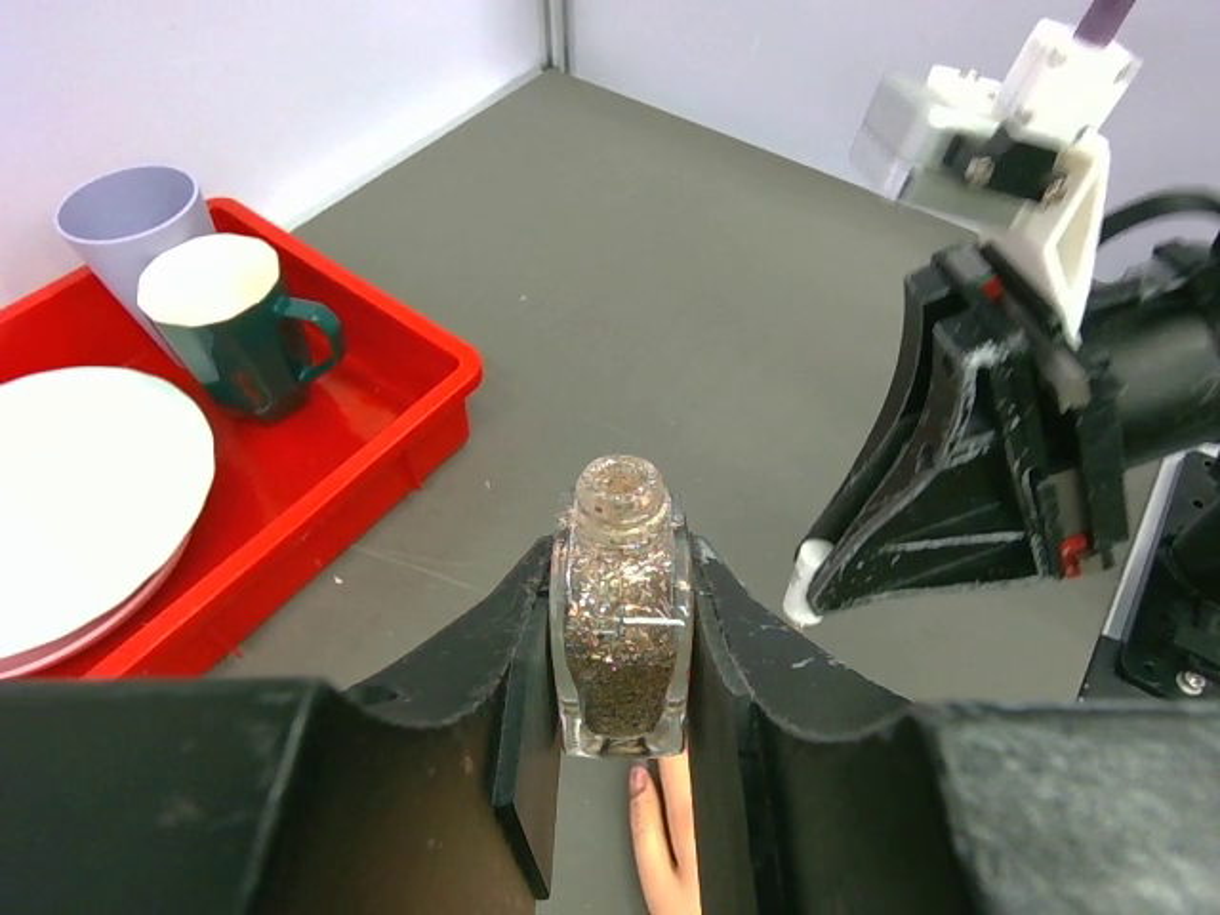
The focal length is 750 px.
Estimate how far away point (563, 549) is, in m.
0.109
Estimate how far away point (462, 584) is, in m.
0.466
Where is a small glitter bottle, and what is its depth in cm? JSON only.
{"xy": [620, 563], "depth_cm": 10.3}
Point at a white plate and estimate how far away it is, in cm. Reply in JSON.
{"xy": [107, 458], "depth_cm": 48.1}
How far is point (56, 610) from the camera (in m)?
0.411
